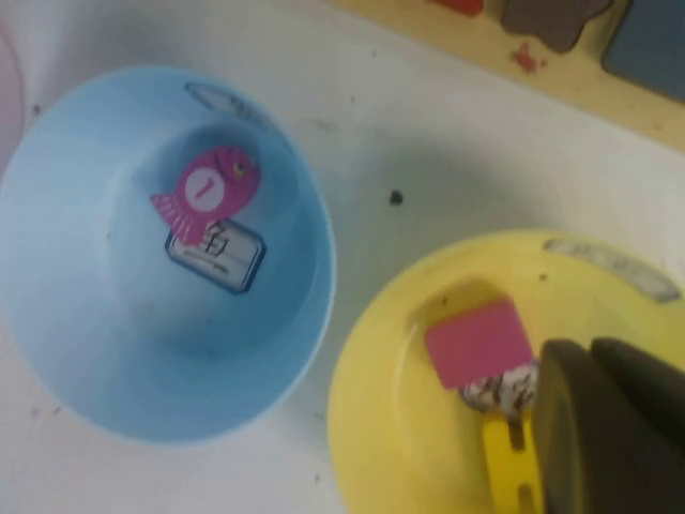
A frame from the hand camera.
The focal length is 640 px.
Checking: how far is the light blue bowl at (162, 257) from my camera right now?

259 mm

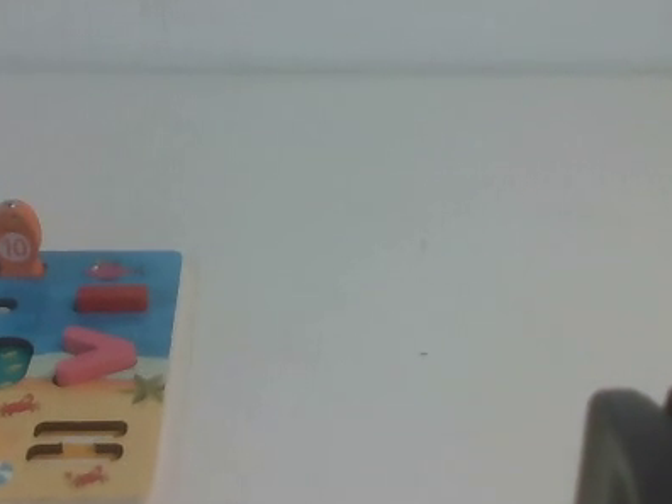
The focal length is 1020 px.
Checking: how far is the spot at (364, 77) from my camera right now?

761 mm

